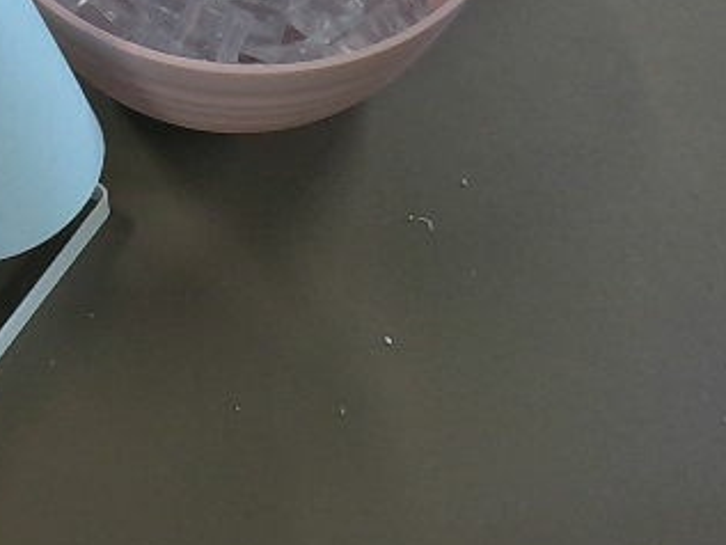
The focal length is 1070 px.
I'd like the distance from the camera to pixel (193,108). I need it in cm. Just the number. 37
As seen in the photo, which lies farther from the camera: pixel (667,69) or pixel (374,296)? pixel (667,69)
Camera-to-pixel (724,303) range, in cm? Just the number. 45
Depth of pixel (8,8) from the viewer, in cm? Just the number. 27
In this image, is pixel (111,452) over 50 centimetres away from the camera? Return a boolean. False
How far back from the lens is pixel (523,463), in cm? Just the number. 40
